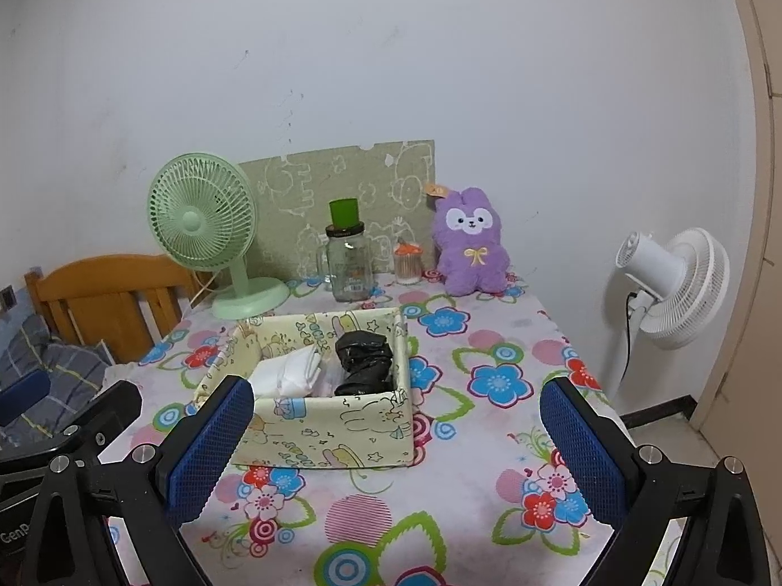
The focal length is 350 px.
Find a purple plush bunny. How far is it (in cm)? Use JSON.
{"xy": [475, 262], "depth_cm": 61.3}
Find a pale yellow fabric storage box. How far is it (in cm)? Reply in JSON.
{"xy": [349, 432], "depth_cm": 27.3}
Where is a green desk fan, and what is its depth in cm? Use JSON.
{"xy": [202, 218], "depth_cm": 50.0}
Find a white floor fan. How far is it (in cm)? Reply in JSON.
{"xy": [684, 277], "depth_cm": 54.4}
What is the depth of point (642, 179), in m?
0.68
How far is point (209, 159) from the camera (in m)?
0.48
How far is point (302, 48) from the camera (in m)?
0.59
